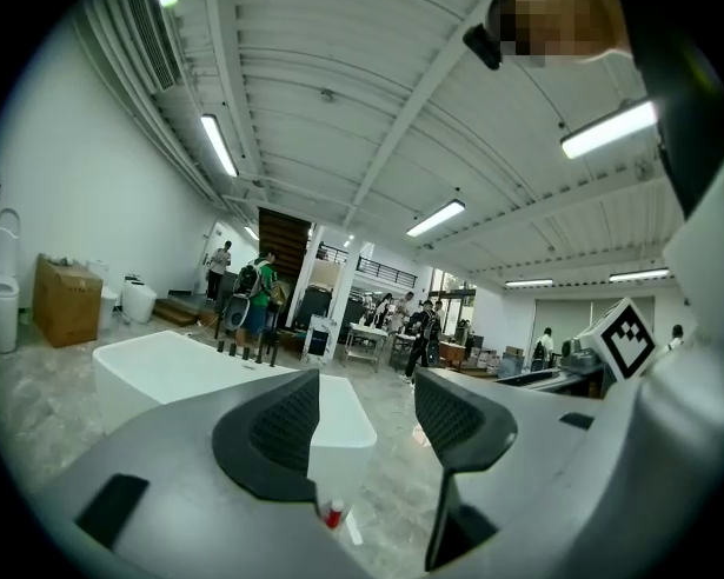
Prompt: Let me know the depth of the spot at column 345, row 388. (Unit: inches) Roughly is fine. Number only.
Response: 46

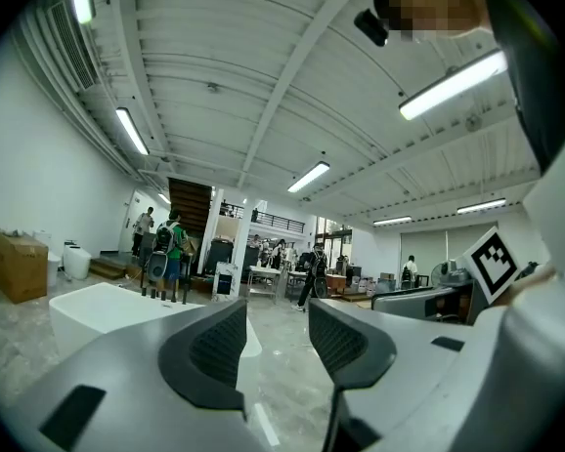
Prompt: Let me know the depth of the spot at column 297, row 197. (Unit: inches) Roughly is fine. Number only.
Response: 170

